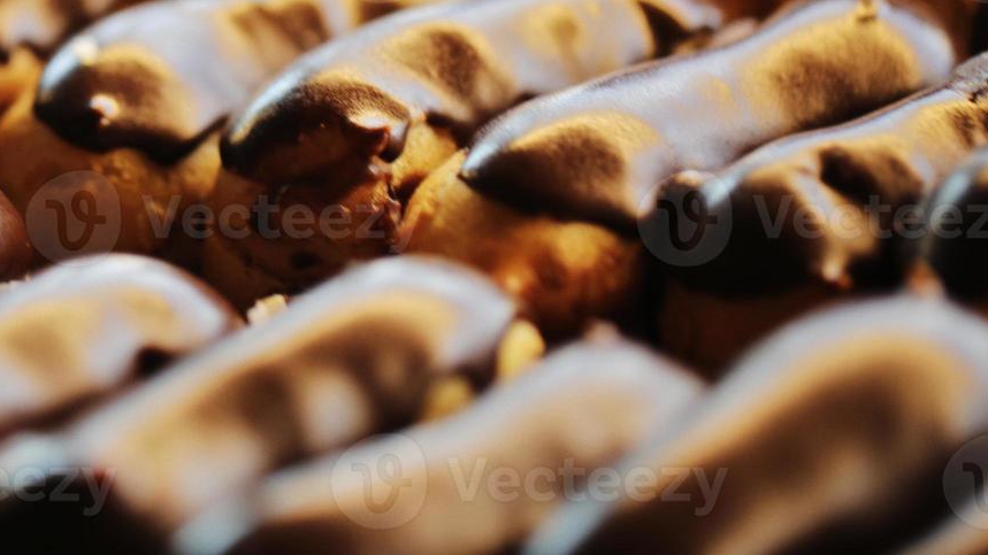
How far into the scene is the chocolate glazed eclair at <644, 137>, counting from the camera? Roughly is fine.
0.45 meters.

